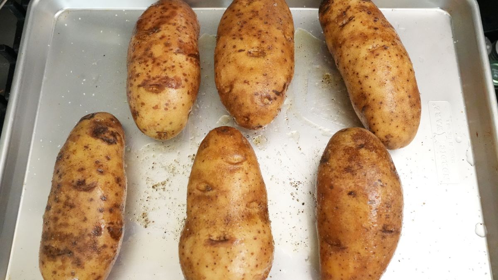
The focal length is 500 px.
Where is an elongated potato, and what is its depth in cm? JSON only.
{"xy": [226, 213], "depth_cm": 33.6}
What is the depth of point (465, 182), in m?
0.41
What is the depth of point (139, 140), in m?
0.41
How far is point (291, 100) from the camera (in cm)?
42.5
